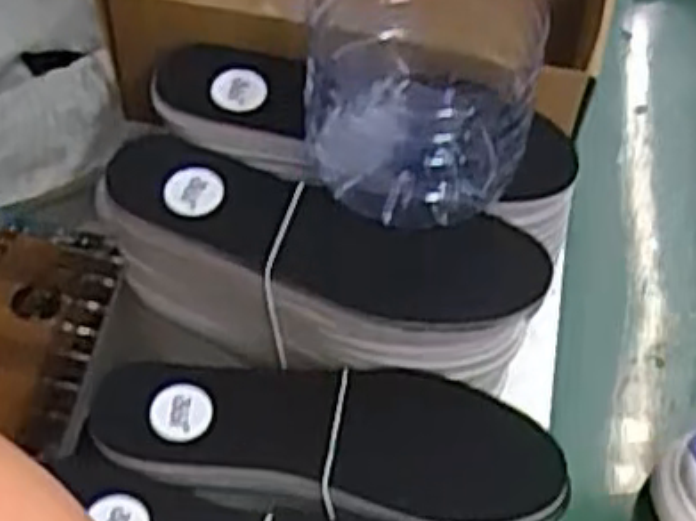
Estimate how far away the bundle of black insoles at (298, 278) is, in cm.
55.1
